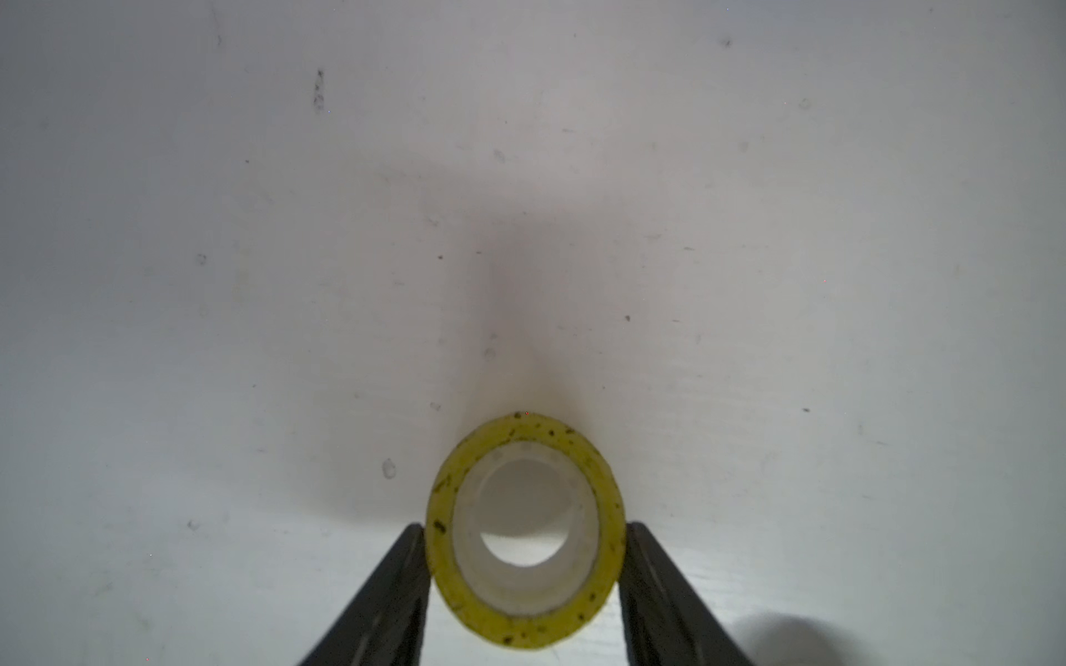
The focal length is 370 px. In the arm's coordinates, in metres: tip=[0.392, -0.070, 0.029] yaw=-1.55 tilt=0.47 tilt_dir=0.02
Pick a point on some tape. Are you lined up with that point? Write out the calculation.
Tape: at (523, 606)
Going straight down, the gripper lands at: (528, 504)
Offset right in the image ≈ -0.001 m
Offset up in the image ≈ -0.012 m
Image right, in the arm's axes = (cos(yaw), sin(yaw)) = (cos(-1.55), sin(-1.55)) = (0.021, -1.000)
Image up, in the arm's axes = (-sin(yaw), cos(yaw)) = (1.000, 0.021)
Move = offset right × image right + offset up × image up = -0.001 × (0.021, -1.000) + (-0.012) × (1.000, 0.021) = (-0.012, 0.001) m
New position = tip + move = (0.392, -0.070) + (-0.012, 0.001) = (0.380, -0.069) m
Distance to move = √((-0.012)² + 0.001²) = 0.012 m
Lined up (within 0.02 m)? 0.012 < 0.02, so yes
